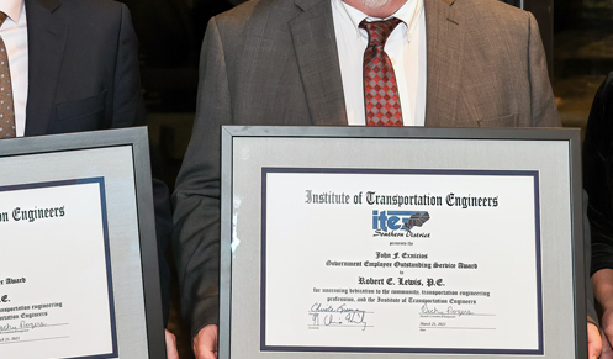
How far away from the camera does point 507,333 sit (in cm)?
177

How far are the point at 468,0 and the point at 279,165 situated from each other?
0.60 metres

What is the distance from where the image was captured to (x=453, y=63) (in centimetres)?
200

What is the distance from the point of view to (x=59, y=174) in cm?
182

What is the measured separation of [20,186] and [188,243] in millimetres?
346

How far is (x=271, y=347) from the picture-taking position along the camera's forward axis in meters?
1.80

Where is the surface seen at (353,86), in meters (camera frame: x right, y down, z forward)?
(0.10, -0.19, 2.03)

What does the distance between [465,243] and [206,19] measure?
55.0 inches

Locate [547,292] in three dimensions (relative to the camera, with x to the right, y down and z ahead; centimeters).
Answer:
(43, 20, 178)

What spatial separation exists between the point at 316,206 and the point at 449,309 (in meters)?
0.30

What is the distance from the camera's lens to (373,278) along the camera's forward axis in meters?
1.80

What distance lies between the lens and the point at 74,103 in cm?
201

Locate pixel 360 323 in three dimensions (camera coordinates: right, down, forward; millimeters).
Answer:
(97, 257, 1793)

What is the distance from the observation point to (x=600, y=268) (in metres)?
2.12

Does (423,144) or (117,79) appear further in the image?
(117,79)

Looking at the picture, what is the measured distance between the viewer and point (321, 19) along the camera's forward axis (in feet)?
6.71

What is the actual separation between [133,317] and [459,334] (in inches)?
23.1

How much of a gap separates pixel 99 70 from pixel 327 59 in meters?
0.46

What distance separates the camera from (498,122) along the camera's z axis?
2.03 m
